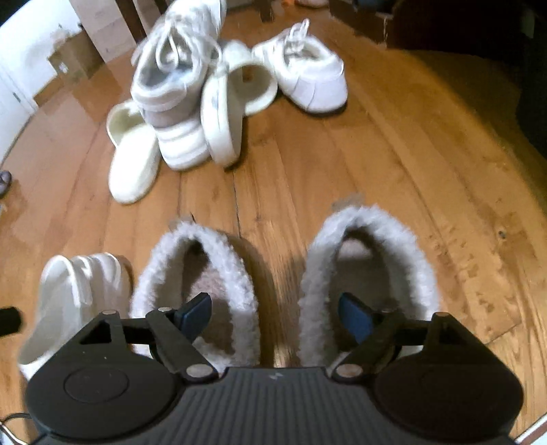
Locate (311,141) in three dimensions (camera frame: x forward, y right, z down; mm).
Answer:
(297, 43, -116)

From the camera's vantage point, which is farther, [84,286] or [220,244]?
[84,286]

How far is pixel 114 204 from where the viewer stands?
32.4 cm

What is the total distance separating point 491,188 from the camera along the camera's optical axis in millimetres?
219

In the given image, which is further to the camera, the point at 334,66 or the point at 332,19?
the point at 332,19

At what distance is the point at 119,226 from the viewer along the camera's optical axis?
302 mm

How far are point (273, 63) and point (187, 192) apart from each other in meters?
0.206

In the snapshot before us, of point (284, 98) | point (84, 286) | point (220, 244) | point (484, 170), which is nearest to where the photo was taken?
point (220, 244)

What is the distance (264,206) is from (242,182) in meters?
0.046

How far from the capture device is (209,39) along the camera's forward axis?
0.217 metres

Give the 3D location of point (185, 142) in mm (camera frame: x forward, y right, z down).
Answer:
(279, -108, -112)

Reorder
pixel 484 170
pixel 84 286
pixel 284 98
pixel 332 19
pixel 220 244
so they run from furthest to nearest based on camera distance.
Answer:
pixel 332 19 → pixel 284 98 → pixel 484 170 → pixel 84 286 → pixel 220 244

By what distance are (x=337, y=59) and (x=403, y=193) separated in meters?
0.181

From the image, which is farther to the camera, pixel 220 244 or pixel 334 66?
pixel 334 66

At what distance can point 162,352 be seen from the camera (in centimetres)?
6.4

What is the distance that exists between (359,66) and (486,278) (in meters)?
0.399

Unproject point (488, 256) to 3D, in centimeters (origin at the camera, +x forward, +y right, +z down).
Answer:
(19.1, 21.4, 2.0)

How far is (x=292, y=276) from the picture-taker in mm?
227

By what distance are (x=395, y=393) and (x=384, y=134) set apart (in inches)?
12.10

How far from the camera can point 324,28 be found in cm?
49.3

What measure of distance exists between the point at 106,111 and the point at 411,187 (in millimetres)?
712

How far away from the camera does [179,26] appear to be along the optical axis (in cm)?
18.9

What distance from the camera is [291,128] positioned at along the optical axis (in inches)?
12.38
